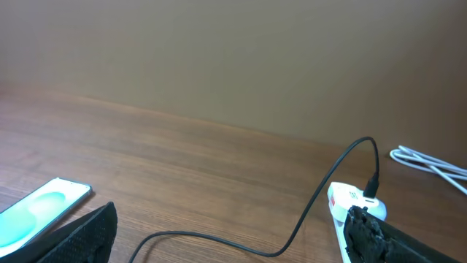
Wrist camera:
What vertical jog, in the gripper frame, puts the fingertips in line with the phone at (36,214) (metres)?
down by 0.149
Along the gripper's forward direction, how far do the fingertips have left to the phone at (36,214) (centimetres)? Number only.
15.3
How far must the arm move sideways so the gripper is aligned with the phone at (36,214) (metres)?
left by 0.248
